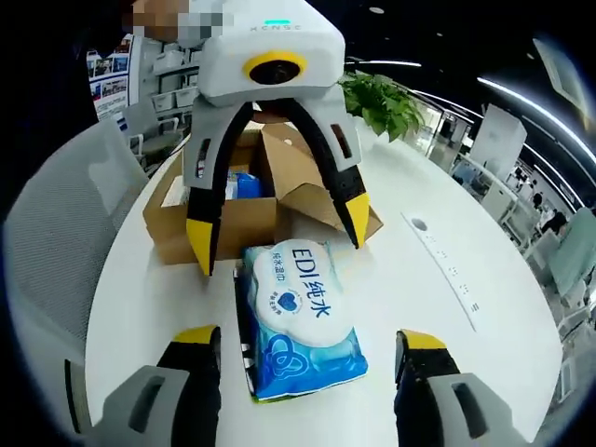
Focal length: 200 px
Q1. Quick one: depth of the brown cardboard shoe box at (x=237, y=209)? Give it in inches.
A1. 7.5 in.

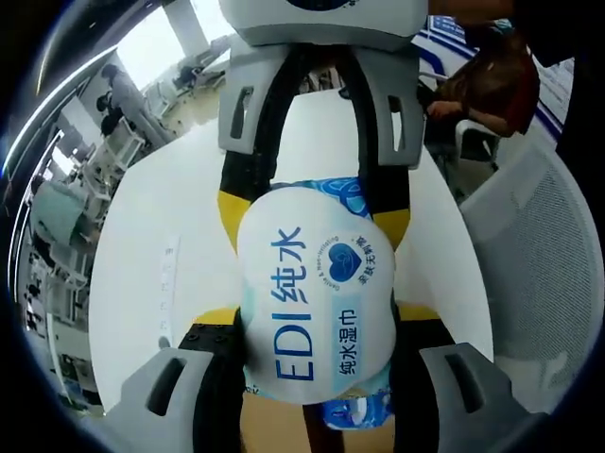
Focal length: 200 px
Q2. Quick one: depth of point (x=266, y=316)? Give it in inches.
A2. 3.2 in.

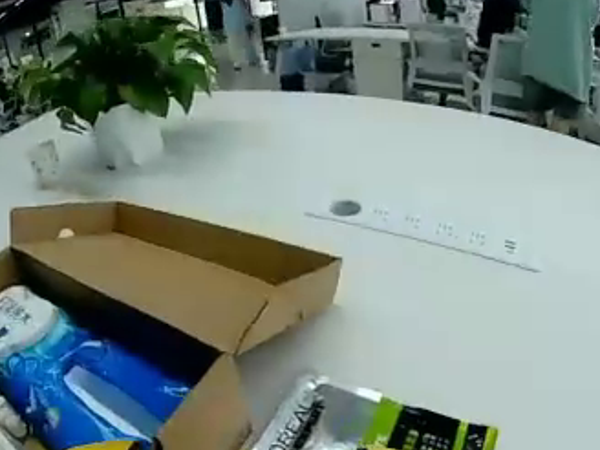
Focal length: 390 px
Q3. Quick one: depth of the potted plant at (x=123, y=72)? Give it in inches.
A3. 22.8 in.

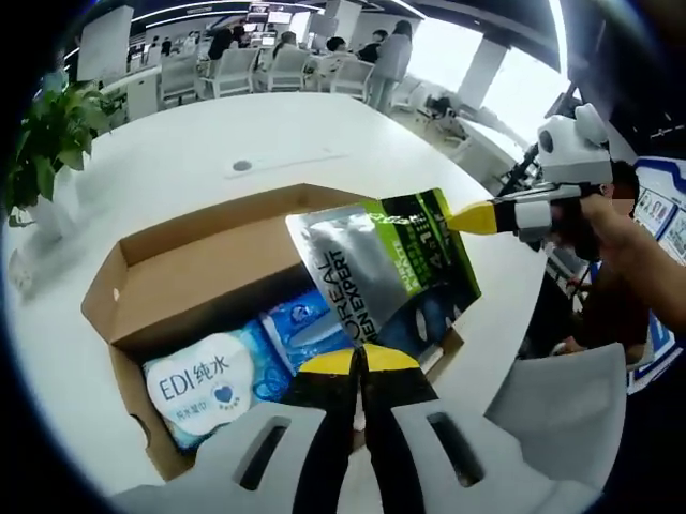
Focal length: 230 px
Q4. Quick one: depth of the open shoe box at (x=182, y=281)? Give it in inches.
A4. 7.5 in.

